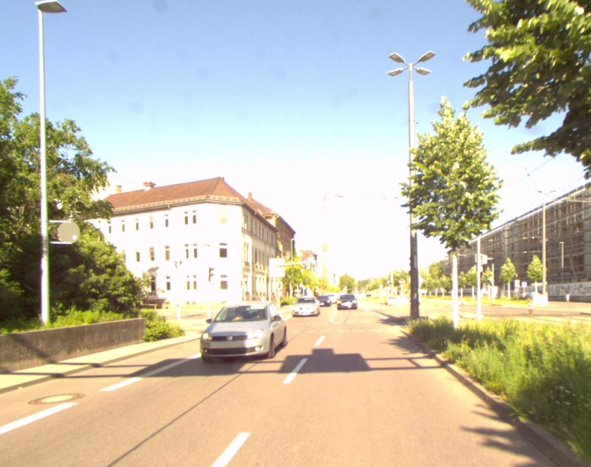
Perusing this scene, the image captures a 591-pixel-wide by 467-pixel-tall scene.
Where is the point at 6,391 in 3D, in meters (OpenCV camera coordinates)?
(-5.28, 2.98, 8.72)

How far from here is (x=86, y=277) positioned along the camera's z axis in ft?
48.4

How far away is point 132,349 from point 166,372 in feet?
15.1

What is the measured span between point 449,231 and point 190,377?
9.17 m

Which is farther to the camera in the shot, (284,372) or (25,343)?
(25,343)

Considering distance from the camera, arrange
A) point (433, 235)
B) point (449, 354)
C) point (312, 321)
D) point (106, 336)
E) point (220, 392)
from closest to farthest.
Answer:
point (220, 392)
point (449, 354)
point (106, 336)
point (433, 235)
point (312, 321)

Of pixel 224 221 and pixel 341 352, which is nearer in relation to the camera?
pixel 341 352

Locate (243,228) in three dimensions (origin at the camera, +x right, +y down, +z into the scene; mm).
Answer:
(-5614, -393, 53365)

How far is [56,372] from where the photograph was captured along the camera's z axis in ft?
35.1

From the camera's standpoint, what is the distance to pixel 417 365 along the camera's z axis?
9.53 metres

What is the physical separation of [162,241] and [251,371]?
158ft

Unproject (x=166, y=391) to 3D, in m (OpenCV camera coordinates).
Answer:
(-2.33, 2.93, 8.30)

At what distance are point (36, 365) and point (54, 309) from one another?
10.8ft

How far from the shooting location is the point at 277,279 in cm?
6498

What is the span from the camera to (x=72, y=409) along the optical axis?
733 cm

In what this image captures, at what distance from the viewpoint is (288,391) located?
305 inches

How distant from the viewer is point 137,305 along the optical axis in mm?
17354

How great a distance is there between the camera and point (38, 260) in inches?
562

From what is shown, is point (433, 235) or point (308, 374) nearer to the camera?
point (308, 374)

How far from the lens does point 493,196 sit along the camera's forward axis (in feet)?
45.2

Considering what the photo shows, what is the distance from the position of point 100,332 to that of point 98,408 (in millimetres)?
6346

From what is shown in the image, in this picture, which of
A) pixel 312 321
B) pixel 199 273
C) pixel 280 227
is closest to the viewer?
pixel 312 321

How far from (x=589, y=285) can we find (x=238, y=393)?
66280mm
